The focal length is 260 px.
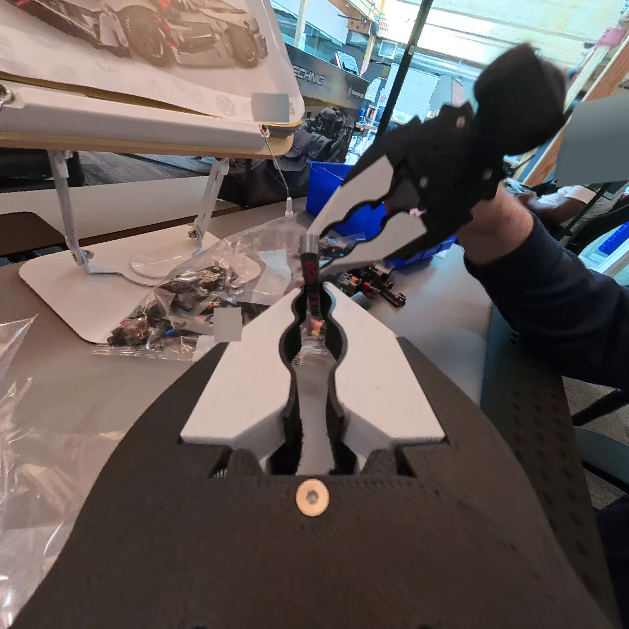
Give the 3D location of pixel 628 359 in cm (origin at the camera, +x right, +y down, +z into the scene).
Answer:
(37.5, 5.4, 31.6)

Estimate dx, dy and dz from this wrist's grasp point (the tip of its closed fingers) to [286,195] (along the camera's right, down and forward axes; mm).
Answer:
(-68, -271, 481)

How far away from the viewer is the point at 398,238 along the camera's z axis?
21.8 cm

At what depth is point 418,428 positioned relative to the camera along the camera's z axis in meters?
0.065

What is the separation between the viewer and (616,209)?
58.66 inches

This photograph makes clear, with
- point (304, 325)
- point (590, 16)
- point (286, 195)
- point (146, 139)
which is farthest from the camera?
point (590, 16)

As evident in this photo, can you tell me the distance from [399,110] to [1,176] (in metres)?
5.711

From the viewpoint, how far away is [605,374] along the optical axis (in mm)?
334

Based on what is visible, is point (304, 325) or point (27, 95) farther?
point (304, 325)

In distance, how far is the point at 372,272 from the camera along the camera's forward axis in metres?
0.398

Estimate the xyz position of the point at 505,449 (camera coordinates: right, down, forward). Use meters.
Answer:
(0.044, 0.031, 0.061)

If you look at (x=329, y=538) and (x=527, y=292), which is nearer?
(x=329, y=538)

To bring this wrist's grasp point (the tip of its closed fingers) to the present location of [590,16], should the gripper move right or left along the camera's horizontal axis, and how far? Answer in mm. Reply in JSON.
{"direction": "right", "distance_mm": 3977}

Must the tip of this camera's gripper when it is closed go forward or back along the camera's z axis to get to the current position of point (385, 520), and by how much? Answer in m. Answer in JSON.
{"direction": "back", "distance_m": 0.106}

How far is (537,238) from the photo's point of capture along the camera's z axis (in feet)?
0.940

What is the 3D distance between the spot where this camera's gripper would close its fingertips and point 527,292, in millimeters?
314

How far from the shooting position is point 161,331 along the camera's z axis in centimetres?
24.8

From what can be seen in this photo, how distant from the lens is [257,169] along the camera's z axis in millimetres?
520

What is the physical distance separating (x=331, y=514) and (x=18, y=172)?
1.415m

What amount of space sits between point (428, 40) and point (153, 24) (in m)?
6.511

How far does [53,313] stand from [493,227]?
0.446 m

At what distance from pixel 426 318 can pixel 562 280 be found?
0.533 feet

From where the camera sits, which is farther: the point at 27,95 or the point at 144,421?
the point at 27,95

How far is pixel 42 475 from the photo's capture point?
16.8 cm

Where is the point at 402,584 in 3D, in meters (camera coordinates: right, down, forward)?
(0.013, 0.040, 0.040)

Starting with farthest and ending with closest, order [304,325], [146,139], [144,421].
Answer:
[304,325] > [146,139] > [144,421]

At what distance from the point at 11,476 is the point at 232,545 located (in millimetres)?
221
